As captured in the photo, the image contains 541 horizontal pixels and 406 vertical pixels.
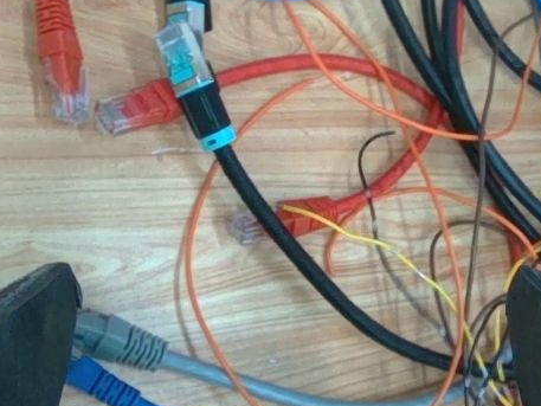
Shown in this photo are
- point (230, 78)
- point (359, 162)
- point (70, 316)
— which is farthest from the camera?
point (359, 162)

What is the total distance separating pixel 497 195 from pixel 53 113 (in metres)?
0.184

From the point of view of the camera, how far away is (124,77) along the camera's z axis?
0.270m

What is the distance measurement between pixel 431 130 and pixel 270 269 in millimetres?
90

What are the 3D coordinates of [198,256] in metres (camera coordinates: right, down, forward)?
(-0.025, 0.019, 0.275)

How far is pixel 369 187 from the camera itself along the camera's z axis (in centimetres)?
30.2

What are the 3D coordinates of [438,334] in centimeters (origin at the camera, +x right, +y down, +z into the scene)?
(7.0, 5.5, 31.8)

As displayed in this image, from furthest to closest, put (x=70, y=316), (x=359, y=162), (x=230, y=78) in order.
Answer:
(x=359, y=162) → (x=230, y=78) → (x=70, y=316)

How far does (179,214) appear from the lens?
27.3 centimetres

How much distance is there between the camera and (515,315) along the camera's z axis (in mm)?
145

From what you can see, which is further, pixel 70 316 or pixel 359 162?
pixel 359 162

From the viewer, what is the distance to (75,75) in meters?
0.248

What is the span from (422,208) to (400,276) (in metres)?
0.031

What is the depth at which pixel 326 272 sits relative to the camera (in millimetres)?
297

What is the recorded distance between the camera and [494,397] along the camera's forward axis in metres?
0.318

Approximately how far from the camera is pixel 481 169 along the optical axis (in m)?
0.318

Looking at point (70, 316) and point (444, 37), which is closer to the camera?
point (70, 316)

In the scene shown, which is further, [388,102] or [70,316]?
[388,102]

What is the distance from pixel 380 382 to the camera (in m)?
0.302

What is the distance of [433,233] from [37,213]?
162 millimetres

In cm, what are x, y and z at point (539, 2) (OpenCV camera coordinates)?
(12.8, -9.5, 35.9)

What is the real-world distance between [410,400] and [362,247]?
0.063m

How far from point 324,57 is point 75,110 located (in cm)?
10.6
